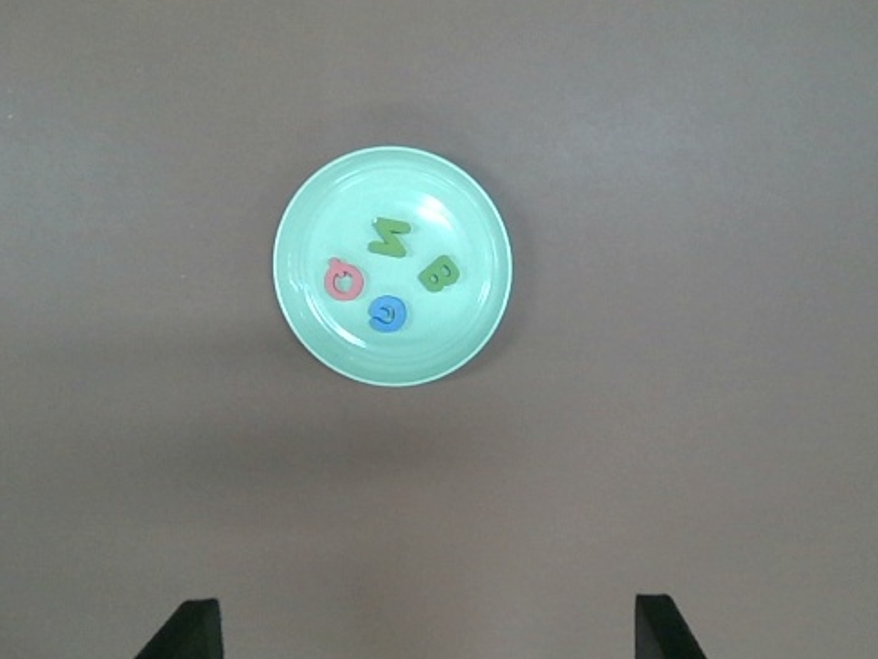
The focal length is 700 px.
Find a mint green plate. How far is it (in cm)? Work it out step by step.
Pixel: (391, 250)
Edges: (274, 266), (511, 266)
Size in pixels = 511 - 274 = 237 px
Physical size ~ 19.7 cm
Depth = focal length * physical size / size in pixels = 700 * 19.7 / 237 = 58.2 cm
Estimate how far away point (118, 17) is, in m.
0.57
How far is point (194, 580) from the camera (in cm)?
66.5
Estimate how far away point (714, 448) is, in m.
0.63
